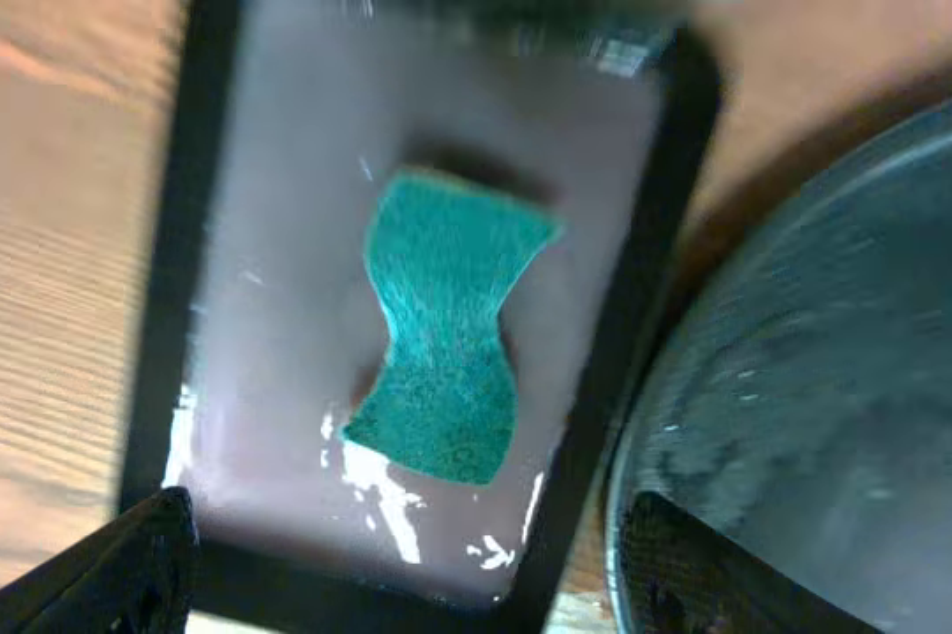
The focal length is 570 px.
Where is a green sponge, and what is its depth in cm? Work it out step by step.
Pixel: (459, 238)
Endpoints: (407, 467), (475, 188)
Size in pixels = √((475 − 407)² + (467 − 188)²) = 287 px
Actual size ≈ 11.6 cm
Depth = focal length × actual size / size in pixels = 570 × 11.6 / 287 = 23.0 cm
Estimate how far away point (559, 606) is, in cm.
28.0
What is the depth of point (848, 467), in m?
0.252
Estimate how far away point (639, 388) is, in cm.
24.0
